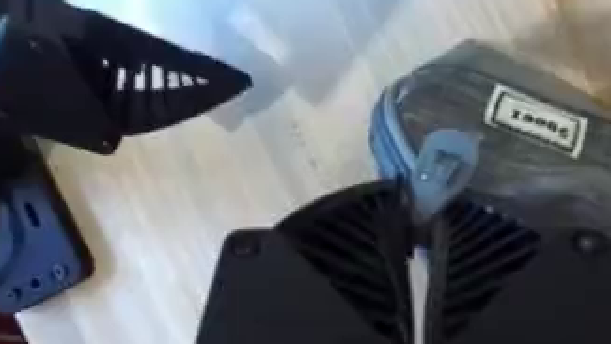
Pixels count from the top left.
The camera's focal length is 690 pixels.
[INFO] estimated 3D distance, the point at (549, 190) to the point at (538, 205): 0.7 centimeters
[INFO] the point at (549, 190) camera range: 22.0 centimeters
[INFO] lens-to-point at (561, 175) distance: 22.3 centimeters
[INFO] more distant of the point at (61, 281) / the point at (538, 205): the point at (61, 281)
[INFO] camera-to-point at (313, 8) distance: 33.4 centimeters
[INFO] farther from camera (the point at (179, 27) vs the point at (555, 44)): the point at (179, 27)
